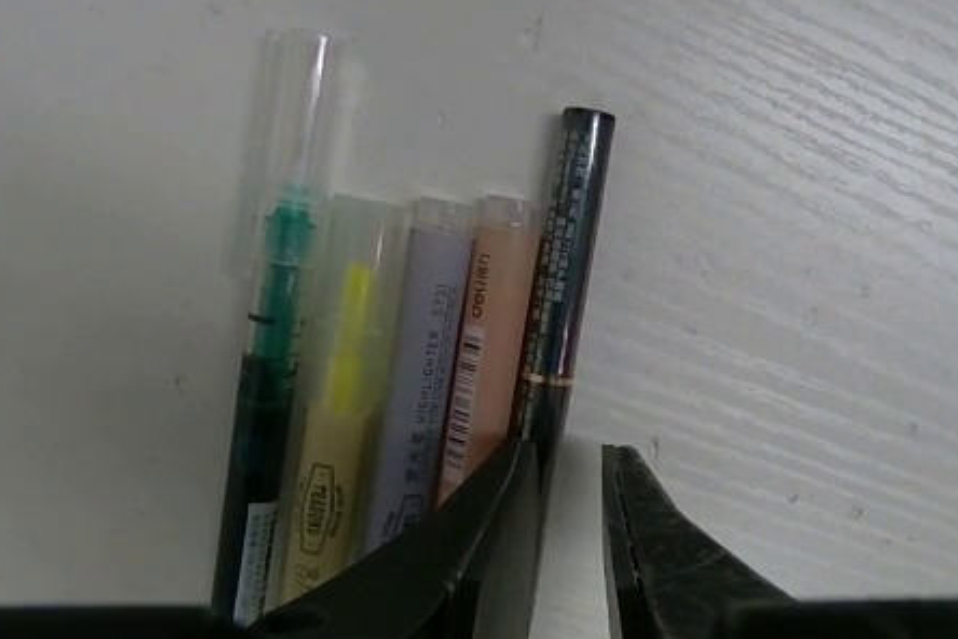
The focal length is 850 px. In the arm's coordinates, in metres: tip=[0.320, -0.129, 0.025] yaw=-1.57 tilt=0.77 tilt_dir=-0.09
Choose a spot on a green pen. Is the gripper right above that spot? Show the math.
Green pen: pixel (303, 63)
Spot straight below the gripper: (563, 442)
Error right in the image ≈ -0.045 m
Error up in the image ≈ 0.070 m
Image right, in the arm's axes = (cos(yaw), sin(yaw)) = (cos(-1.57), sin(-1.57)) = (0.001, -1.000)
Image up, in the arm's axes = (-sin(yaw), cos(yaw)) = (1.000, 0.001)
Move = error right × image right + error up × image up = -0.045 × (0.001, -1.000) + 0.070 × (1.000, 0.001) = (0.070, 0.045) m
New position = tip + move = (0.320, -0.129) + (0.070, 0.045) = (0.390, -0.084) m
Length of the move = √(0.070² + 0.045²) = 0.083 m
Lined up (within 0.02 m)? 0.083 ≥ 0.02, so no
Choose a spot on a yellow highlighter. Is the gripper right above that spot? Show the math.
Yellow highlighter: pixel (350, 346)
Spot straight below the gripper: (563, 442)
Error right in the image ≈ -0.038 m
Error up in the image ≈ 0.020 m
Image right, in the arm's axes = (cos(yaw), sin(yaw)) = (cos(-1.57), sin(-1.57)) = (0.001, -1.000)
Image up, in the arm's axes = (-sin(yaw), cos(yaw)) = (1.000, 0.001)
Move = error right × image right + error up × image up = -0.038 × (0.001, -1.000) + 0.020 × (1.000, 0.001) = (0.020, 0.038) m
New position = tip + move = (0.320, -0.129) + (0.020, 0.038) = (0.340, -0.091) m
Length of the move = √(0.020² + 0.038²) = 0.043 m
Lined up (within 0.02 m)? 0.043 ≥ 0.02, so no
